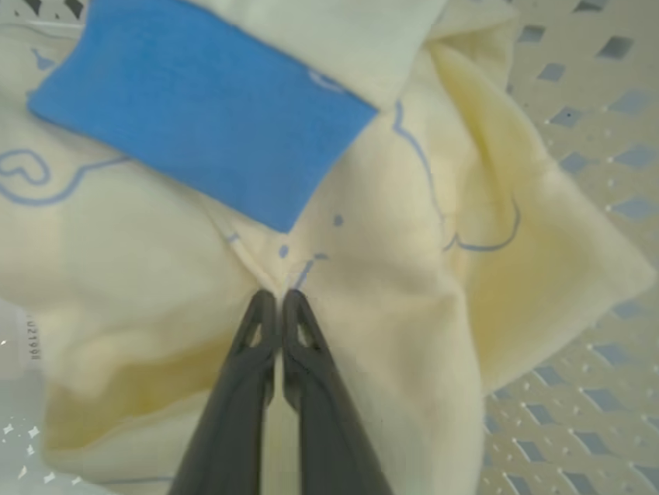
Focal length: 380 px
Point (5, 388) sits 12.4 cm from the camera.
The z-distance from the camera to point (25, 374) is 12.6 cm.
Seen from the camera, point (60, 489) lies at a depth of 13.5 cm.
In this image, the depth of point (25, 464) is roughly 13.0 cm.
